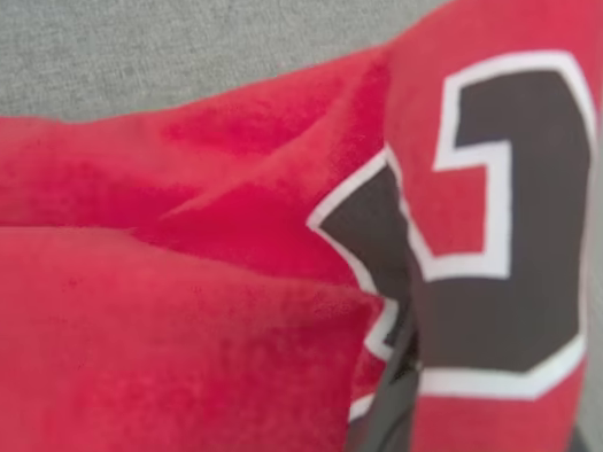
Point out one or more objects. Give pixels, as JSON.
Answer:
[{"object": "garment", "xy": [495, 235]}]

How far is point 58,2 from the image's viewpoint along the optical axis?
0.207m

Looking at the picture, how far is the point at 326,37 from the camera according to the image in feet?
0.701

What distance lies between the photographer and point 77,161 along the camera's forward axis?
16.3cm

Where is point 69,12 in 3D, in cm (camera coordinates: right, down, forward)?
(-7.1, -6.8, 20.6)

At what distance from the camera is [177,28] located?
8.18 inches

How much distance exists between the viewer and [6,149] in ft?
0.541

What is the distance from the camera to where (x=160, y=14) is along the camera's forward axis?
209mm

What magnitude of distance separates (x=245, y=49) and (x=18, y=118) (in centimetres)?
7.1

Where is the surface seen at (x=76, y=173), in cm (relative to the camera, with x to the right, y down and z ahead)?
(-5.5, -1.3, 16.2)

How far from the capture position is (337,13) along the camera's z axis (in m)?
0.219

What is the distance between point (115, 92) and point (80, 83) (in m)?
0.010

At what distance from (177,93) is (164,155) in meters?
0.038

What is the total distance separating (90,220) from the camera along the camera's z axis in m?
0.160
